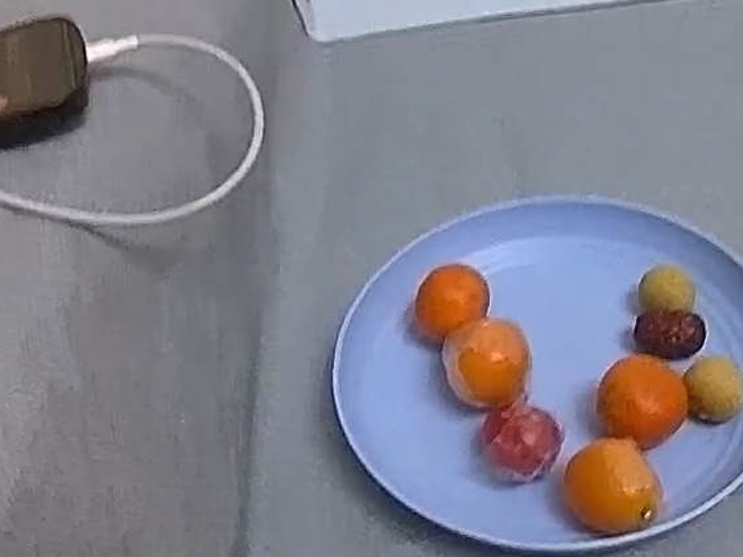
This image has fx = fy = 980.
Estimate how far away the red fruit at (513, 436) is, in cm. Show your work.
Real size ≈ 3.3 cm
Edges: (483, 421), (556, 458)
Size in the image = sqrt((556 - 483)^2 + (458 - 421)^2) = 82 px
Distance from the camera = focal length * real size / size in the image = 980 * 3.3 / 82 = 39.4 cm
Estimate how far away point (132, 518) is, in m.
0.308
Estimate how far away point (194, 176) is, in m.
0.390
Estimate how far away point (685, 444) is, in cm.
40.4
